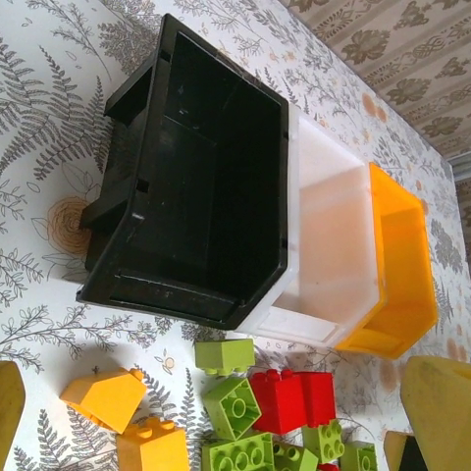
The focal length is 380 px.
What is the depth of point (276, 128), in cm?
30.0
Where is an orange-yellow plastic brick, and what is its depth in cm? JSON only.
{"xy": [154, 445], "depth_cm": 22.1}
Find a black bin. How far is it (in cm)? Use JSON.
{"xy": [186, 220], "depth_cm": 31.2}
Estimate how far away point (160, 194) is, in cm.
30.1
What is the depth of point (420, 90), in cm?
67.0
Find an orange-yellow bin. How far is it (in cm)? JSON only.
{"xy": [398, 321], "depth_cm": 42.6}
